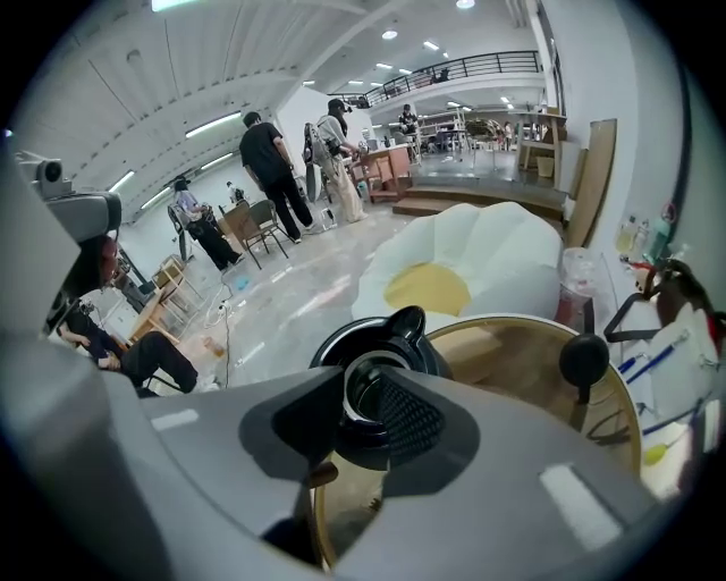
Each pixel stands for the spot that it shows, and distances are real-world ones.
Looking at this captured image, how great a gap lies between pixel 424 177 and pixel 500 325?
7.868ft

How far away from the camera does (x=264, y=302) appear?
54.03 inches

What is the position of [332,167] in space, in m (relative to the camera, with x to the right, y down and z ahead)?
(-0.333, -1.309, 1.686)

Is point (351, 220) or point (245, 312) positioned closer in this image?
point (245, 312)

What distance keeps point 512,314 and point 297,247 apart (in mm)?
2155

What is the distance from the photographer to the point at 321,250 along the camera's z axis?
5.895ft

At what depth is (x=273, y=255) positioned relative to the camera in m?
2.115

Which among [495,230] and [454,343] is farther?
[495,230]

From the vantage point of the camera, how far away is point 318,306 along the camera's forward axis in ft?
3.760

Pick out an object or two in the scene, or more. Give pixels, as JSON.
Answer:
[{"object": "black teapot", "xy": [403, 333]}]

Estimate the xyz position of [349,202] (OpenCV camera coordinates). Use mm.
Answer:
(-159, -1014, 1996)

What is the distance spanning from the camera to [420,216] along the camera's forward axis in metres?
1.778

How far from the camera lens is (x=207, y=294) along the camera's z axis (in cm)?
194.3

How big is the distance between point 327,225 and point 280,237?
85.5 centimetres

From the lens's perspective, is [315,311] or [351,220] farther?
[351,220]

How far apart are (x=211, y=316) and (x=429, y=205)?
264.5 cm

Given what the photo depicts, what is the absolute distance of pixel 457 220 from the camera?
30.31 inches

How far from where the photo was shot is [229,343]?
1.111 metres
